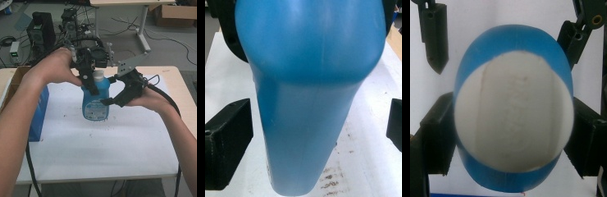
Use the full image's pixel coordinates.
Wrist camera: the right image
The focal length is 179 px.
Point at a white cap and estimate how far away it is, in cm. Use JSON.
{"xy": [513, 111], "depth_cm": 6.5}
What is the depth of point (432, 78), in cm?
35.4
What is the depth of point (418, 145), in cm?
6.5
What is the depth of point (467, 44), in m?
0.343
